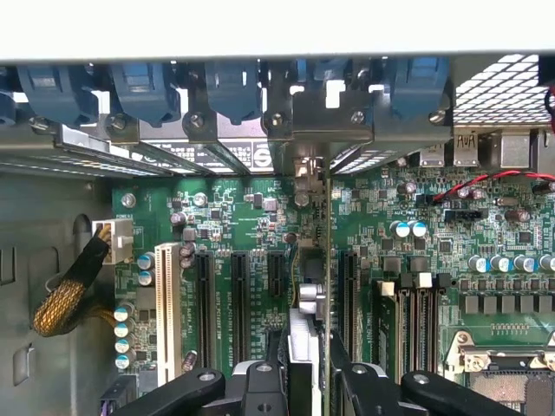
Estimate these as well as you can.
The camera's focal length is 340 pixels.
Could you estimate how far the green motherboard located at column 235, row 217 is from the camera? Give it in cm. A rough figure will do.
20

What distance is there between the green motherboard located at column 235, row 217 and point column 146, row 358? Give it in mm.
98

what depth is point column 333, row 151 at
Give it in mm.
106

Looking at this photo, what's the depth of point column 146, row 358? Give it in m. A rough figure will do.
0.20

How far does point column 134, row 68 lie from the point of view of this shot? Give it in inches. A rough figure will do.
3

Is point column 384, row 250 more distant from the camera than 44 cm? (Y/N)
N

